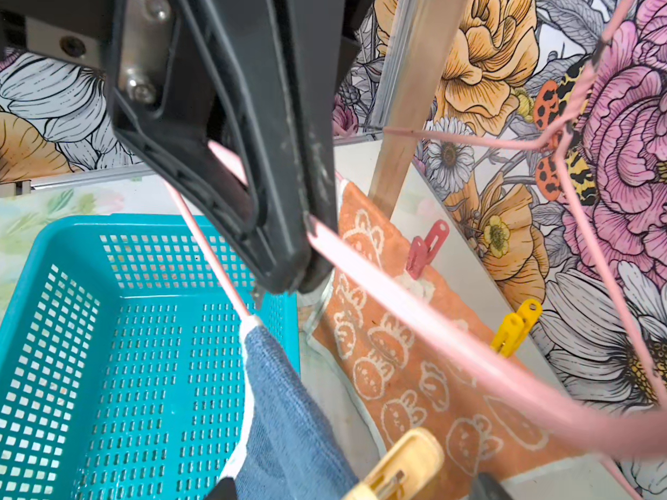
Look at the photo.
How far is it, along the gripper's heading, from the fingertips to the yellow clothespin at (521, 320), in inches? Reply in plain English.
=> Only counting the approach direction, the yellow clothespin at (521, 320) is forward of the fingertip plane by 5.1 inches.
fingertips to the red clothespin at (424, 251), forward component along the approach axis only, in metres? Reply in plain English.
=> The remaining forward travel before the fingers are even with the red clothespin at (424, 251) is 0.182 metres.
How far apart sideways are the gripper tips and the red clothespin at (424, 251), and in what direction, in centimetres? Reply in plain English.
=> Centering the tool tip on the red clothespin at (424, 251) calls for a sideways translation of 4.8 centimetres to the right.
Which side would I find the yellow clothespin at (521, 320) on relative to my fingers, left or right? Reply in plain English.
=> For alignment with the yellow clothespin at (521, 320), the direction of travel is right.
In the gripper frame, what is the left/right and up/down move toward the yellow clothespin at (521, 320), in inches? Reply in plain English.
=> The sideways and vertical offset from the gripper's axis to the yellow clothespin at (521, 320) is 4.0 inches to the right and 1.3 inches down.
